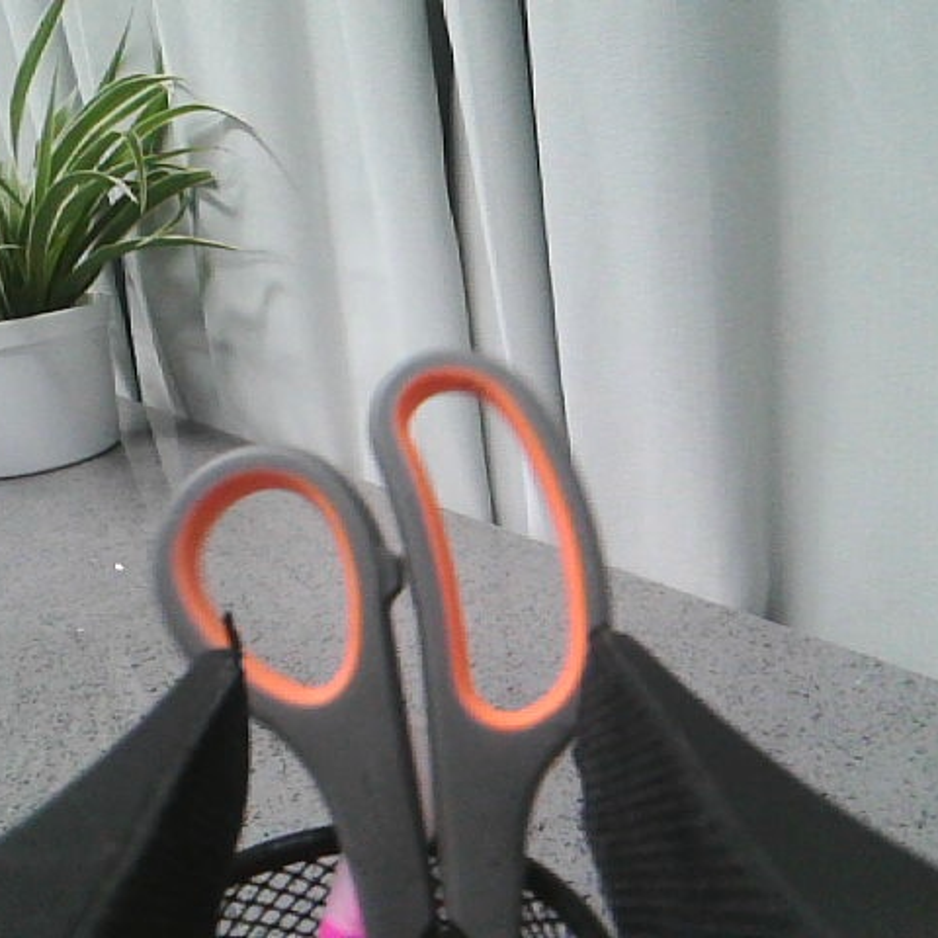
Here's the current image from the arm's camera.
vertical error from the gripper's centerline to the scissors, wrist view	down: 7 millimeters
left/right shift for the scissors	left: 6 millimeters
